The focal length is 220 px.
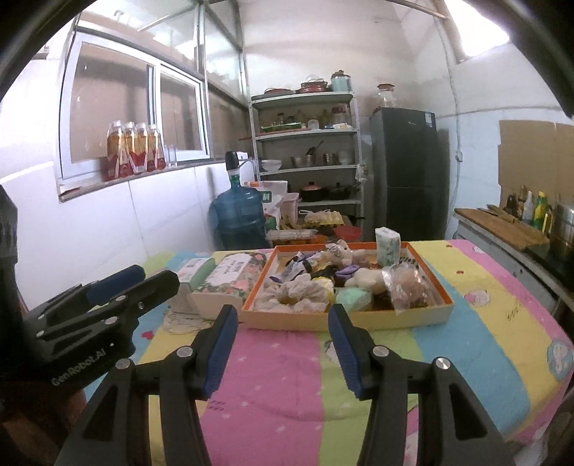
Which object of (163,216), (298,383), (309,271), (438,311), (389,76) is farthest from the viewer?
(389,76)

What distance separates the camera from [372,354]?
0.246 feet

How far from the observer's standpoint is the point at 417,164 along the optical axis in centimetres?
162.1

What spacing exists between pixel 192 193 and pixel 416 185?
1847 millimetres

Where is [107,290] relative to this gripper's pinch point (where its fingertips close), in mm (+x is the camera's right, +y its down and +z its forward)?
(-145, -4, 5)

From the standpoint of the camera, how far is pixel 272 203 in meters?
1.477

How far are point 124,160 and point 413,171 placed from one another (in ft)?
6.778

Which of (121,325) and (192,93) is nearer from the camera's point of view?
(121,325)

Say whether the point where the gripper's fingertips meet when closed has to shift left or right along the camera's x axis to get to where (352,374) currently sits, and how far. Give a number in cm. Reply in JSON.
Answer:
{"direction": "right", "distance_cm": 2.6}

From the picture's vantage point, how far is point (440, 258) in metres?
0.410

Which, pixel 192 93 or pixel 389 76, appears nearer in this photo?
pixel 192 93

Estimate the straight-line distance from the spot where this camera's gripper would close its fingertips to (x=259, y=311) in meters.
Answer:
0.165

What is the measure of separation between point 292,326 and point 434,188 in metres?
2.127

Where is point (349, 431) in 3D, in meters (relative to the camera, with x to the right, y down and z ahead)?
(0.061, 0.170, 0.147)

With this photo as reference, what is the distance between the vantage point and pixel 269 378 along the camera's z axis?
0.725 feet

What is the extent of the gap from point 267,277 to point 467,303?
0.364 m

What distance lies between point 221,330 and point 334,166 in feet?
6.985

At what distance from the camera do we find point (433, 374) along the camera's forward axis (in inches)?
2.31

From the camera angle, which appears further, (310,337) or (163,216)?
(163,216)

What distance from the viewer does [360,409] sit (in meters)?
0.167

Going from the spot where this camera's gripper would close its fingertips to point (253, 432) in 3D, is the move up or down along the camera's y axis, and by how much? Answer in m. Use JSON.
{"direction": "down", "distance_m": 0.140}

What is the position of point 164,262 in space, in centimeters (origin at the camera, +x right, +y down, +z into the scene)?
(-34.5, 3.6, 56.5)

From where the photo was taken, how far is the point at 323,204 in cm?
208.8

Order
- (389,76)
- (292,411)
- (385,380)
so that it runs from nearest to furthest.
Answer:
1. (385,380)
2. (292,411)
3. (389,76)

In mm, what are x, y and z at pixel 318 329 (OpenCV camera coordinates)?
(45, 106, 280)

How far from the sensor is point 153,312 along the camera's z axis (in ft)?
1.165

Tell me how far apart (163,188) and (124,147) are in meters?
0.249
